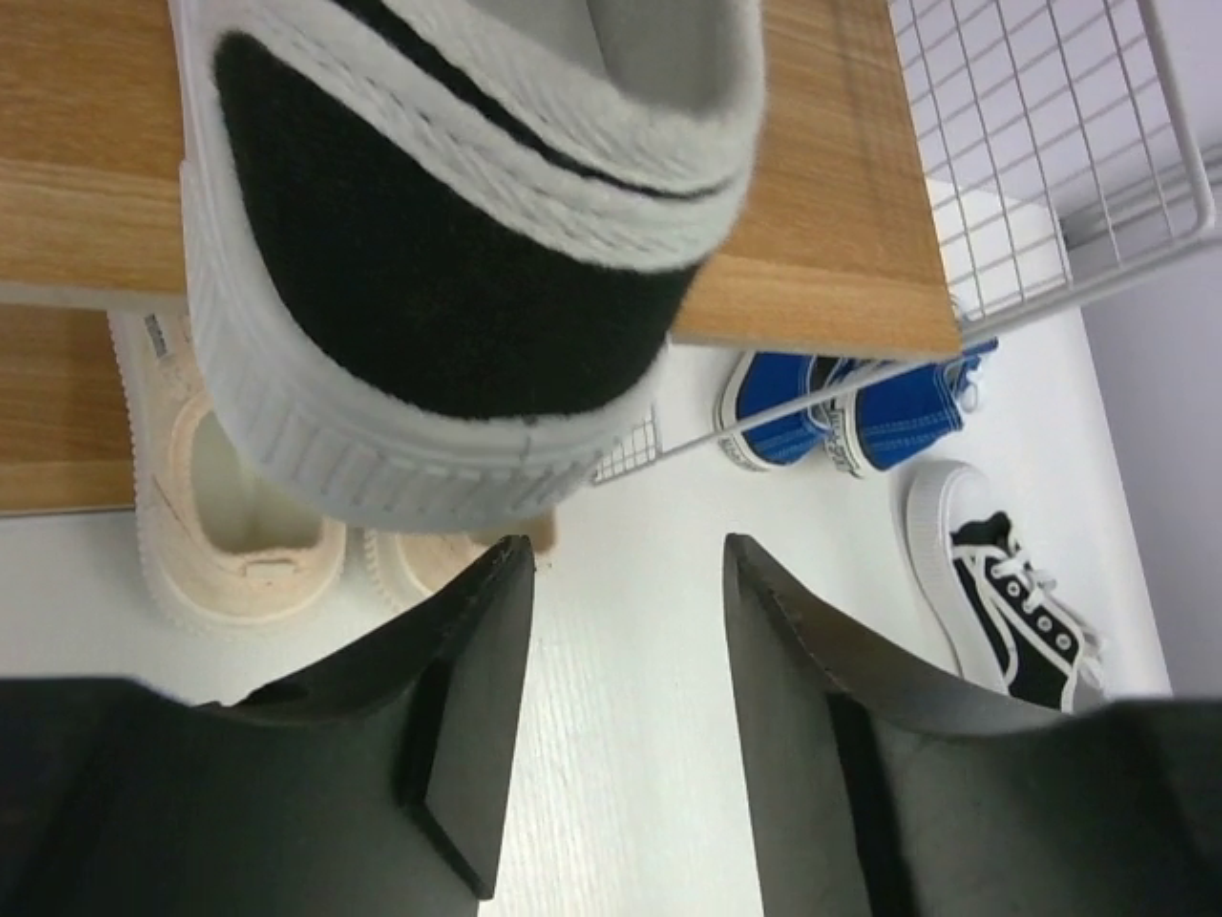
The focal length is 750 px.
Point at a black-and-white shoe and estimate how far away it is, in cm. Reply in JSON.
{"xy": [1020, 644], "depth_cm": 51.1}
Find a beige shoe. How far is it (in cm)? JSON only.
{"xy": [235, 554], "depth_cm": 25.8}
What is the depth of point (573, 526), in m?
0.43
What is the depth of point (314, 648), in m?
0.35
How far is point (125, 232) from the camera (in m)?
0.13
